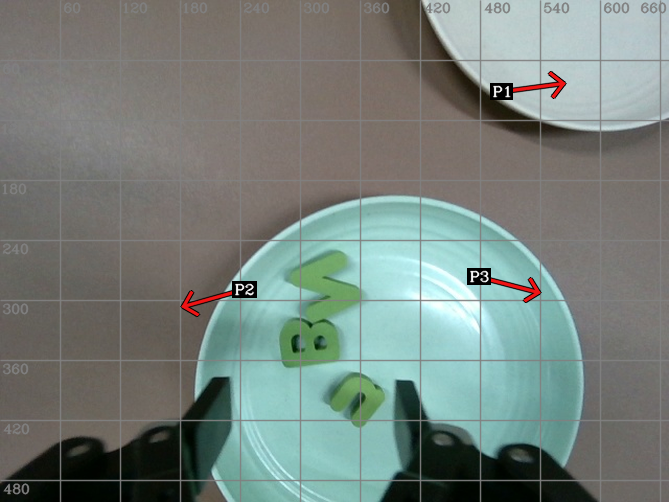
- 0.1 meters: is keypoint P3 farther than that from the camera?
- yep
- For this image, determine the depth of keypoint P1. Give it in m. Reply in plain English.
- From the lens, keypoint P1 is about 0.225 meters away.
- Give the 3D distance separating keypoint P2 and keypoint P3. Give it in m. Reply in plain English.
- The distance from keypoint P2 to keypoint P3 is 0.190 meters.
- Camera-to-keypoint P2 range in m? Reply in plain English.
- From the lens, keypoint P2 is about 0.220 meters away.
